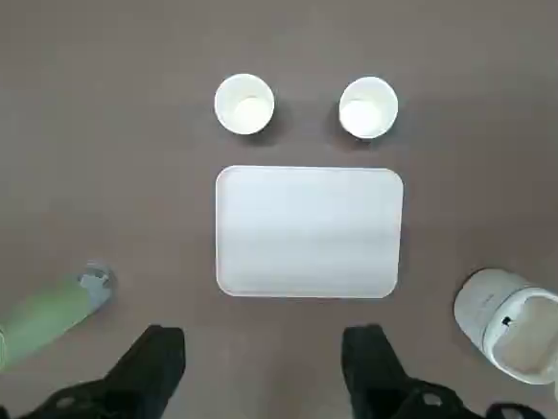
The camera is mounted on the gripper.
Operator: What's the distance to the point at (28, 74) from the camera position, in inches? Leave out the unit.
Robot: 23.8
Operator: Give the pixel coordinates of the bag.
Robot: Not in the image
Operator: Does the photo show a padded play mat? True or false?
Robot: False
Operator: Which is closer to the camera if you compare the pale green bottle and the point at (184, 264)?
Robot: pale green bottle
